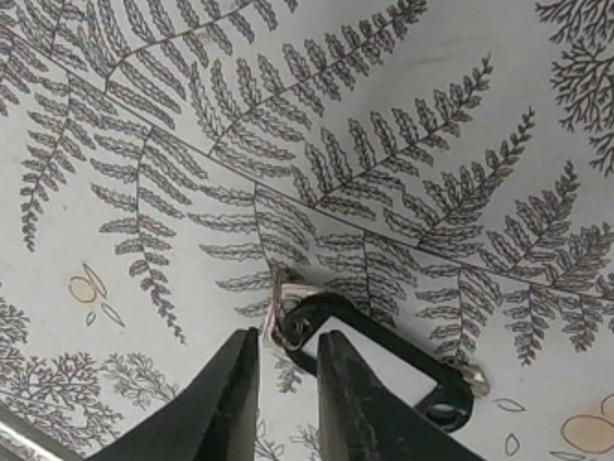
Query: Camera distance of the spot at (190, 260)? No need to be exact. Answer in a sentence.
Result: The spot at (190, 260) has a depth from the camera of 0.16 meters.
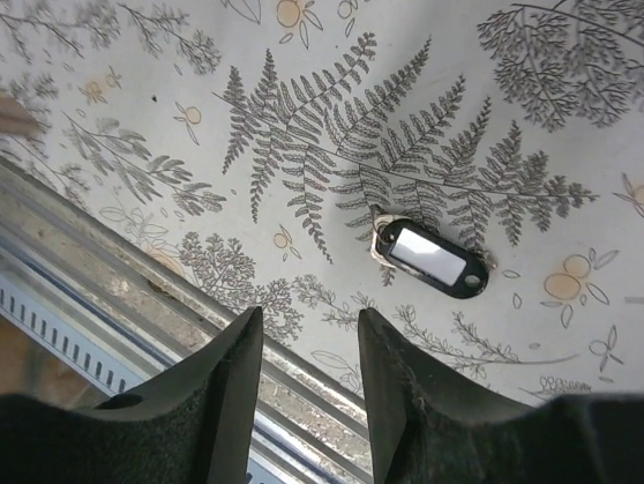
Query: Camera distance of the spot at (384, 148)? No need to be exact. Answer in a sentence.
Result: The spot at (384, 148) has a depth from the camera of 0.19 meters.
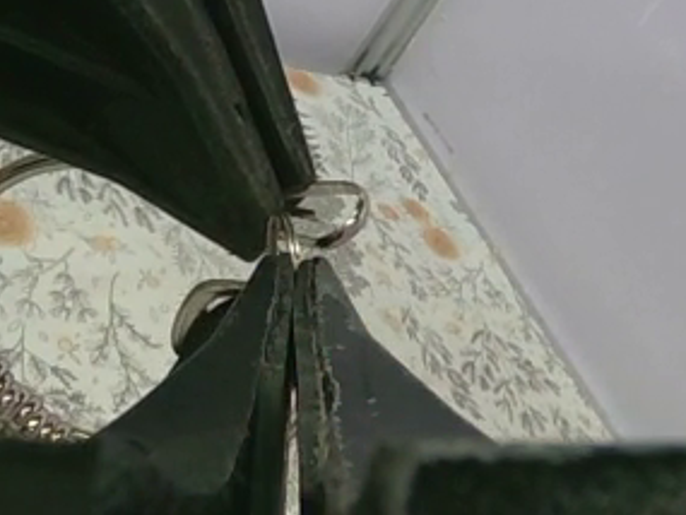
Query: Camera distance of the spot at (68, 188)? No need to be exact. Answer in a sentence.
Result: The spot at (68, 188) has a depth from the camera of 0.64 meters.
